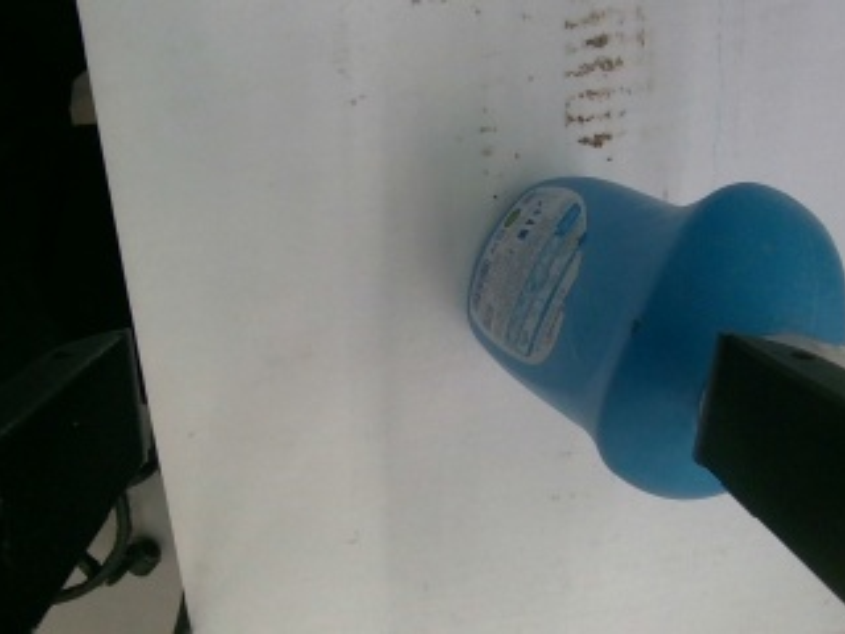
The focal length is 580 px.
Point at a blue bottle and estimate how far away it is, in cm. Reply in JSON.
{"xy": [619, 273], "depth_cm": 16.1}
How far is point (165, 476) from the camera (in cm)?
31.0
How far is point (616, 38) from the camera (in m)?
0.271
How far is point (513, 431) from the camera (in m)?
0.314
